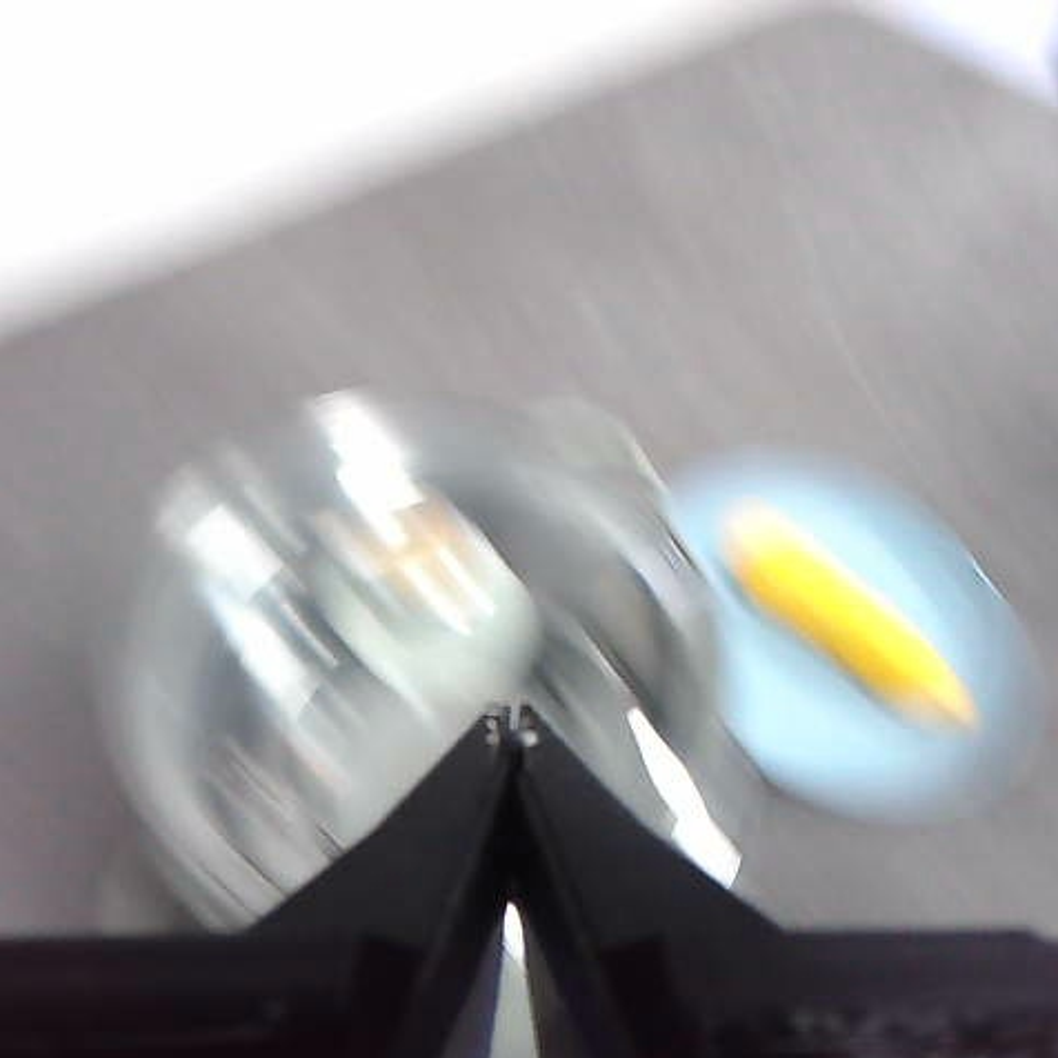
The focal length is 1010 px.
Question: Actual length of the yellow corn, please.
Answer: about 6.8 inches

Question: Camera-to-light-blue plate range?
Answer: about 20.9 inches

